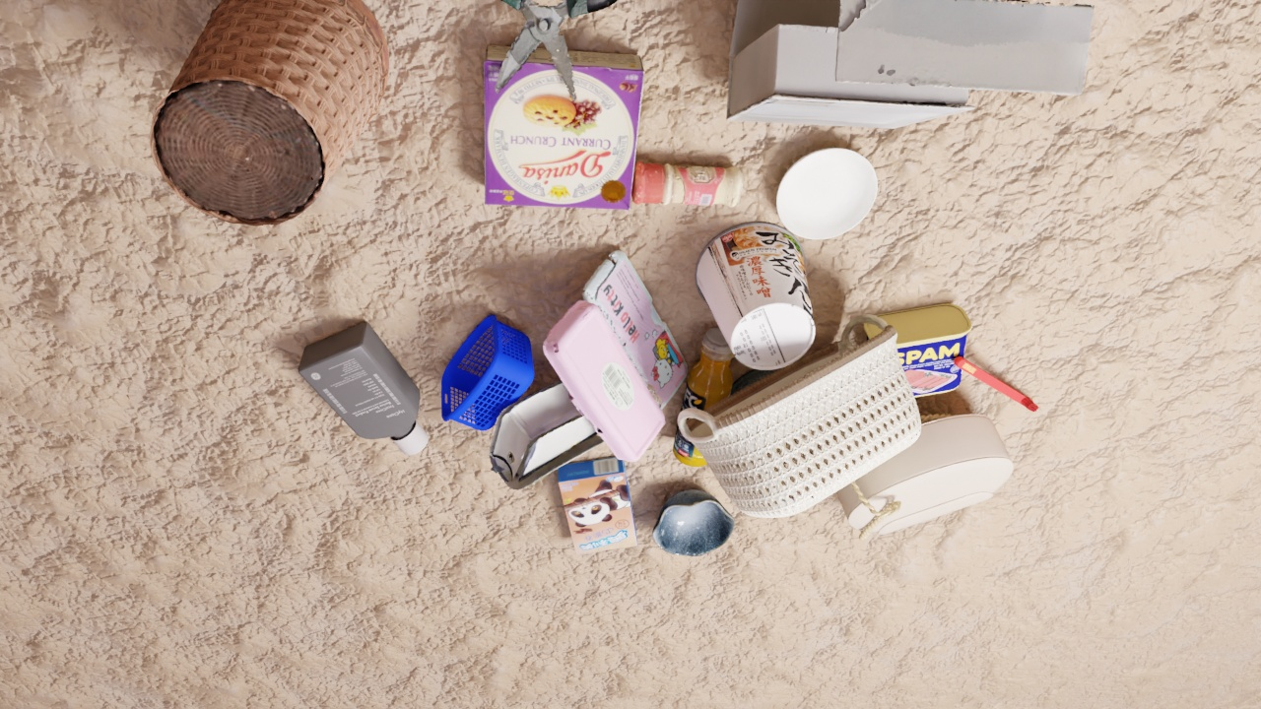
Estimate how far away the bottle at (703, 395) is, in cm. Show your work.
Opposite edges: (723, 337), (679, 462)
True size: about 15.8 cm
Apparent size = sqrt((723 - 679)^2 + (462 - 337)^2) = 133 px
Focal length: about 900 px
Distance = focal length * true size / apparent size = 900 * 15.8 / 133 = 106.9 cm
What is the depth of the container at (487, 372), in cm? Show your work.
Opposite edges: (514, 327), (445, 420)
True size: about 12.9 cm
Apparent size = sqrt((514 - 445)^2 + (420 - 327)^2) = 116 px
Distance = focal length * true size / apparent size = 900 * 12.9 / 116 = 100.1 cm
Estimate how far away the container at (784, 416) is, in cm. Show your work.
Opposite edges: (687, 440), (894, 329)
True size: about 25.4 cm
Apparent size = sqrt((894 - 687)^2 + (440 - 329)^2) = 235 px
Distance = focal length * true size / apparent size = 900 * 25.4 / 235 = 97.3 cm
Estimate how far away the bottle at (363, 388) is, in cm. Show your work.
Opposite edges: (325, 337), (417, 453)
True size: about 17.1 cm
Apparent size = sqrt((417 - 325)^2 + (453 - 337)^2) = 148 px
Distance = focal length * true size / apparent size = 900 * 17.1 / 148 = 104.0 cm
